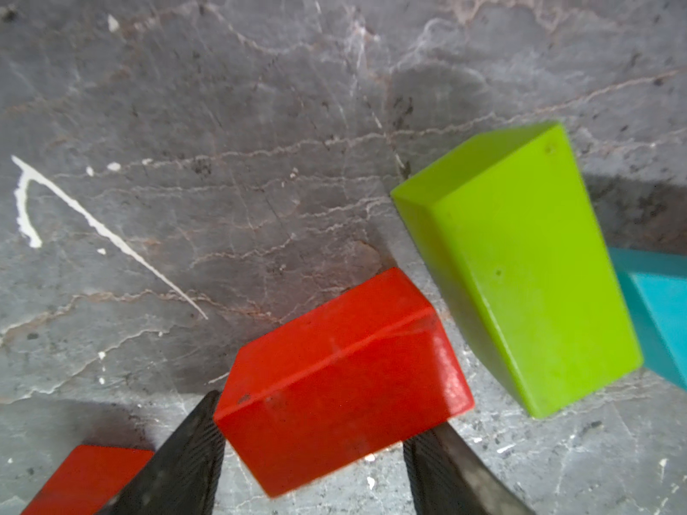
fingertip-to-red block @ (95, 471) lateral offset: 75 millimeters to the left
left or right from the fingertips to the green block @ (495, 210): right
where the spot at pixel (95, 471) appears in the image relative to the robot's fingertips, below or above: below
